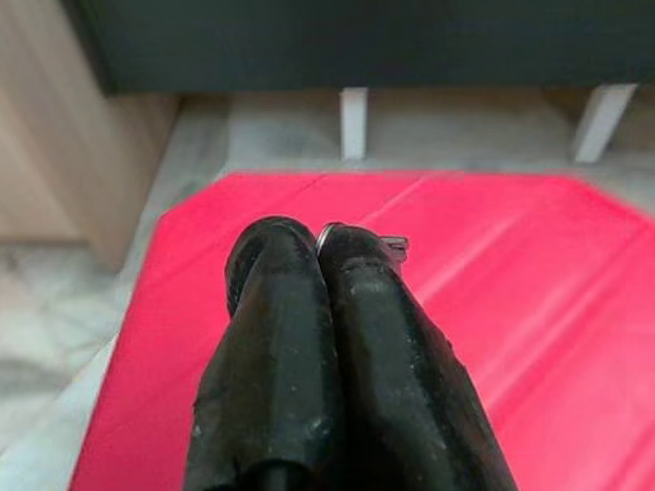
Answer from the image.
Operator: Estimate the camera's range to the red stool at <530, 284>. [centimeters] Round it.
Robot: Close to 23 cm.
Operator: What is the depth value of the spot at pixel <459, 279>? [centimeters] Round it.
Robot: It's 24 cm away.
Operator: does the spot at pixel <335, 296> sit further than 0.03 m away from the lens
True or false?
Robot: True
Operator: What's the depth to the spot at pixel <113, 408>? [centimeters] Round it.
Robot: About 21 cm from the camera.
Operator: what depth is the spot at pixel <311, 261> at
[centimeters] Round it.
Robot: I'd say 8 cm.
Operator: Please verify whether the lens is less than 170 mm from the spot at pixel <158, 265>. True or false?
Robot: False
